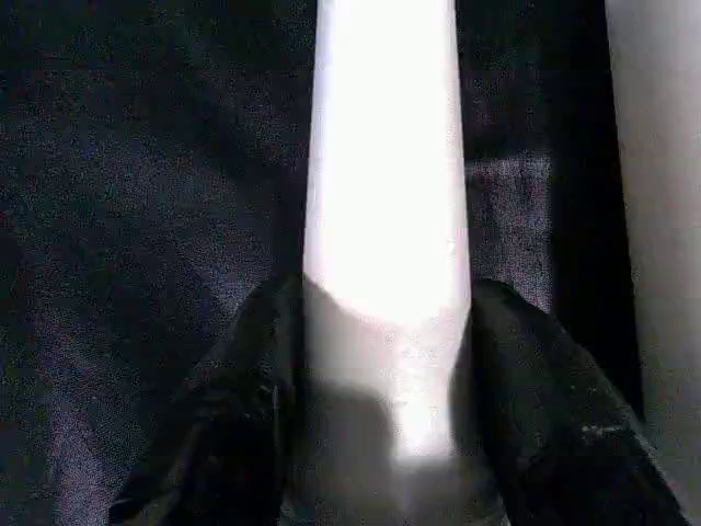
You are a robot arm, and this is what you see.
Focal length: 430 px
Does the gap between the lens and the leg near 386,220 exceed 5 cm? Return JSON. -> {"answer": true}
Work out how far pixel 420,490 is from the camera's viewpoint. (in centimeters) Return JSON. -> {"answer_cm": 8.1}
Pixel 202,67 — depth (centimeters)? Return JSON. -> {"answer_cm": 15.4}
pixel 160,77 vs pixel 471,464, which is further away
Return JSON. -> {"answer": "pixel 160,77"}
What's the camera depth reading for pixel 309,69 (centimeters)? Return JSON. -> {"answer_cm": 14.9}
